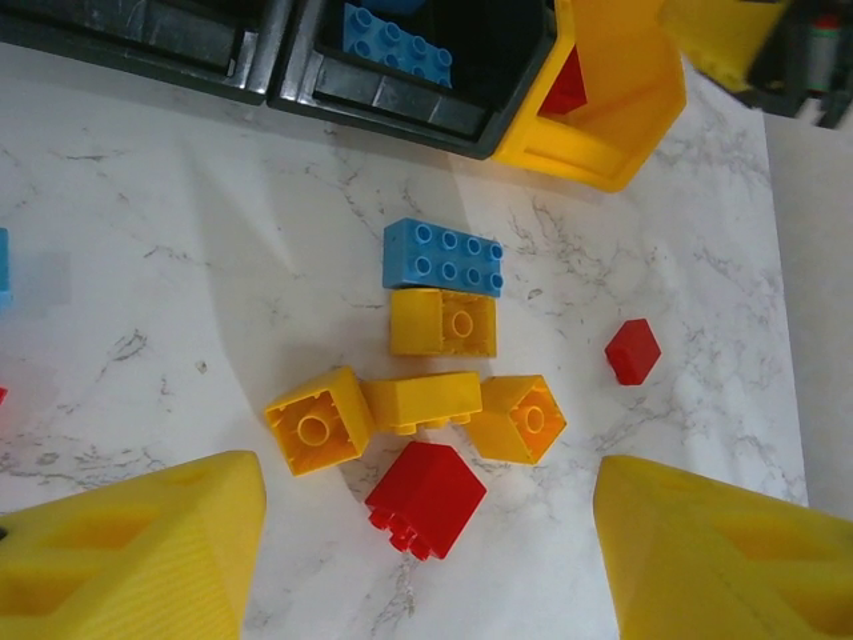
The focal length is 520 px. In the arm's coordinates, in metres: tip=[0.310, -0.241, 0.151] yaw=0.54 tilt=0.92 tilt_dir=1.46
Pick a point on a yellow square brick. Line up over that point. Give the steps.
Yellow square brick: pixel (443, 324)
Spot straight below the gripper: (209, 439)
Offset right in the picture ≈ 0.102 m
Offset up in the picture ≈ 0.055 m
Picture right, in the arm's axes = (cos(yaw), sin(yaw)) = (cos(0.54), sin(0.54)) = (0.858, 0.514)
Picture up, in the arm's axes = (-sin(yaw), cos(yaw)) = (-0.514, 0.858)
Move = offset right * picture right + offset up * picture up = 0.102 * (0.858, 0.514) + 0.055 * (-0.514, 0.858) = (0.059, 0.100) m
New position = tip + move = (0.310, -0.241) + (0.059, 0.100) = (0.369, -0.141) m
Distance to move = sqrt(0.059^2 + 0.100^2) = 0.116 m
Lined up before the move (within 0.02 m)? 0.116 >= 0.02, so no
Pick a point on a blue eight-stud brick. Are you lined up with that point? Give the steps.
Blue eight-stud brick: pixel (443, 258)
Spot straight below the gripper: (209, 439)
Offset right in the picture ≈ 0.099 m
Offset up in the picture ≈ 0.088 m
Picture right, in the arm's axes = (cos(yaw), sin(yaw)) = (cos(0.54), sin(0.54)) = (0.858, 0.514)
Picture up, in the arm's axes = (-sin(yaw), cos(yaw)) = (-0.514, 0.858)
Move = offset right * picture right + offset up * picture up = 0.099 * (0.858, 0.514) + 0.088 * (-0.514, 0.858) = (0.040, 0.126) m
New position = tip + move = (0.310, -0.241) + (0.040, 0.126) = (0.350, -0.115) m
Distance to move = sqrt(0.040^2 + 0.126^2) = 0.132 m
Lined up (within 0.02 m)? 0.132 >= 0.02, so no
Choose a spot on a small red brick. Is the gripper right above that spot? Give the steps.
Small red brick: pixel (633, 350)
Spot straight below the gripper: (209, 439)
Offset right in the picture ≈ 0.270 m
Offset up in the picture ≈ 0.054 m
Picture right, in the arm's axes = (cos(yaw), sin(yaw)) = (cos(0.54), sin(0.54)) = (0.858, 0.514)
Picture up, in the arm's axes = (-sin(yaw), cos(yaw)) = (-0.514, 0.858)
Move = offset right * picture right + offset up * picture up = 0.270 * (0.858, 0.514) + 0.054 * (-0.514, 0.858) = (0.204, 0.185) m
New position = tip + move = (0.310, -0.241) + (0.204, 0.185) = (0.514, -0.056) m
Distance to move = sqrt(0.204^2 + 0.185^2) = 0.275 m
Lined up (within 0.02 m)? 0.275 >= 0.02, so no
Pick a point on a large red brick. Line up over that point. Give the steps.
Large red brick: pixel (427, 498)
Spot straight below the gripper: (209, 439)
Offset right in the picture ≈ 0.083 m
Offset up in the picture ≈ -0.024 m
Picture right, in the arm's axes = (cos(yaw), sin(yaw)) = (cos(0.54), sin(0.54)) = (0.858, 0.514)
Picture up, in the arm's axes = (-sin(yaw), cos(yaw)) = (-0.514, 0.858)
Move = offset right * picture right + offset up * picture up = 0.083 * (0.858, 0.514) + (-0.024) * (-0.514, 0.858) = (0.084, 0.022) m
New position = tip + move = (0.310, -0.241) + (0.084, 0.022) = (0.394, -0.219) m
Distance to move = sqrt(0.084^2 + 0.022^2) = 0.087 m
Lined up before the move (within 0.02 m)? 0.087 >= 0.02, so no
